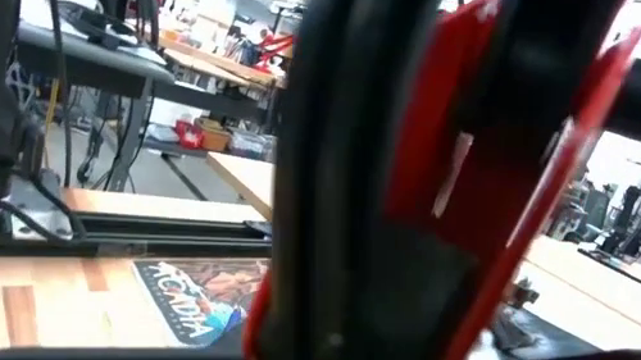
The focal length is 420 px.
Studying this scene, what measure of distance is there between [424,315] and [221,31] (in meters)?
2.90

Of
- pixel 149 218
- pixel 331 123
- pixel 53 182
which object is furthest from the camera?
pixel 149 218

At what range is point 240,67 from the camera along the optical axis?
8.532ft

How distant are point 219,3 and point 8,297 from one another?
2.70m

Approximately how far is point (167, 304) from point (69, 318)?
0.291 feet

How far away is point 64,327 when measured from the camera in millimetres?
356

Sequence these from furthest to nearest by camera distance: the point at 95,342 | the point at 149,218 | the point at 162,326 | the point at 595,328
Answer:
the point at 595,328
the point at 149,218
the point at 162,326
the point at 95,342

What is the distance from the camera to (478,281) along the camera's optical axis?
6.1 cm

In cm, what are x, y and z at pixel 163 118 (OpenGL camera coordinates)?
(-113.6, 44.5, -308.8)

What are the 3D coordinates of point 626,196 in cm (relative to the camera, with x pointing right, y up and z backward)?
(204.7, -11.0, -264.3)

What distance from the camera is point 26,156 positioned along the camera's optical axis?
0.41 meters

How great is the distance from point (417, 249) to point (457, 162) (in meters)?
0.02

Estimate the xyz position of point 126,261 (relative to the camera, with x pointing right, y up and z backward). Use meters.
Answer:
(-0.223, -0.095, -0.484)

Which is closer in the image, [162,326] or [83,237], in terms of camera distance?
[162,326]

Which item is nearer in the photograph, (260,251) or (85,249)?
(85,249)

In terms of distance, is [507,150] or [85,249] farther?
[85,249]

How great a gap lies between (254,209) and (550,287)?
786 mm

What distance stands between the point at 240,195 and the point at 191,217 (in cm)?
27.4

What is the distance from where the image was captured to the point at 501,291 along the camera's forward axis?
6.0cm

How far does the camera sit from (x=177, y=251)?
21.59 inches

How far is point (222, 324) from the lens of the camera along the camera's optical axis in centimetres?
42.8

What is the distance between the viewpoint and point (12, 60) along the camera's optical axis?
355 millimetres

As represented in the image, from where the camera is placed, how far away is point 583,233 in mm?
2771
